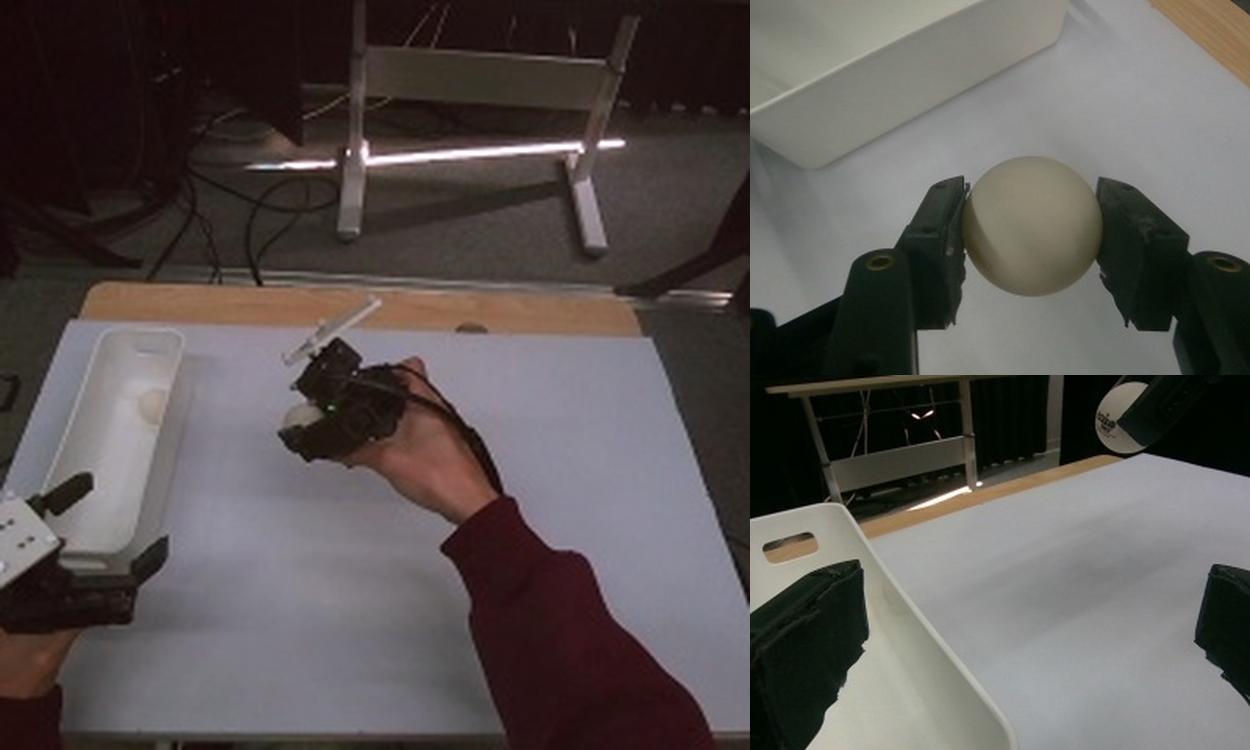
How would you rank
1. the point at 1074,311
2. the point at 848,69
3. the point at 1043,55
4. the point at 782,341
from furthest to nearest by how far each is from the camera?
the point at 1043,55, the point at 1074,311, the point at 848,69, the point at 782,341

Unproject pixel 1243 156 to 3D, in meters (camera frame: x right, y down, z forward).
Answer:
(0.206, -0.026, 0.288)

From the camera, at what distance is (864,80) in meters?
0.224

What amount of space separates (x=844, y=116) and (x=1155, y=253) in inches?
9.17

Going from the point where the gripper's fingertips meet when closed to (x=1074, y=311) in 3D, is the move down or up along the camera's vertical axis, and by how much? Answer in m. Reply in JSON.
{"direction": "down", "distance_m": 0.083}

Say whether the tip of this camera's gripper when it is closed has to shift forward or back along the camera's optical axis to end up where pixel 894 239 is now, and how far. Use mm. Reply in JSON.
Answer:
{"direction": "forward", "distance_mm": 150}

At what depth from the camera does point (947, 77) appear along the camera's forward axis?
0.272 meters

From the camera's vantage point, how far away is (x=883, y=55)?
215mm

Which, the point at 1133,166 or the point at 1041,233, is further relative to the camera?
the point at 1133,166

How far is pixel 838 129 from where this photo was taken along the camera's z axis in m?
0.247

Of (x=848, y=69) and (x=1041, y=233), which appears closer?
(x=1041, y=233)

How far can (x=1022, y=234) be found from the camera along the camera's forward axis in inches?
2.89

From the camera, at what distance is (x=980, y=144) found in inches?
11.49

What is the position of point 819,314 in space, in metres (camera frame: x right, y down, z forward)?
(-0.036, 0.025, 0.066)

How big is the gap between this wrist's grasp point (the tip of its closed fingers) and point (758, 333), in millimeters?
76

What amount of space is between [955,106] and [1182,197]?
206 millimetres

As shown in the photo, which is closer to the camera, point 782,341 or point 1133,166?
point 782,341

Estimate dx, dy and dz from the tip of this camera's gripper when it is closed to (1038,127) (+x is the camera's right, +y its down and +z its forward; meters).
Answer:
(0.026, -0.059, 0.186)

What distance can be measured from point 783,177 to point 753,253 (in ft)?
0.212

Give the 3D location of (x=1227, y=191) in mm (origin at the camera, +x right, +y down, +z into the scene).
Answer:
(185, 3, 277)

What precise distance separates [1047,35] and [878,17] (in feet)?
0.488

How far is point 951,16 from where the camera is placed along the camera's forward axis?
22.0 cm

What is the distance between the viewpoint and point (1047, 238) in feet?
0.240

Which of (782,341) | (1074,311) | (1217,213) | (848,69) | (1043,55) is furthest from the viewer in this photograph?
(1043,55)

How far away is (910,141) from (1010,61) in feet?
0.374

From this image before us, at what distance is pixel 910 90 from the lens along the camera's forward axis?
0.259 meters

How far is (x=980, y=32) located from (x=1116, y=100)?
13.8 cm
